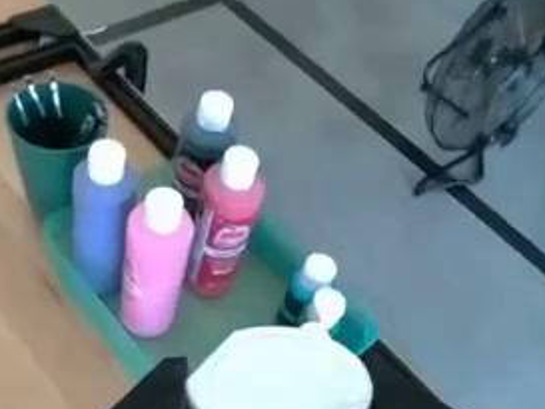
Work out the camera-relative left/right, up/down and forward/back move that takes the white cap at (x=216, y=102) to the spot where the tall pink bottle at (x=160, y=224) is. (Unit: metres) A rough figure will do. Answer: left: 0.04; down: 0.10; back: 0.06
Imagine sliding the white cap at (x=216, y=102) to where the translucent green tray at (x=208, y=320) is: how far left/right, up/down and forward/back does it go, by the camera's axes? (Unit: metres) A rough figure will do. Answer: left: 0.01; down: 0.18; forward: 0.08
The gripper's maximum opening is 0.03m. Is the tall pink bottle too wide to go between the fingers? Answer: yep
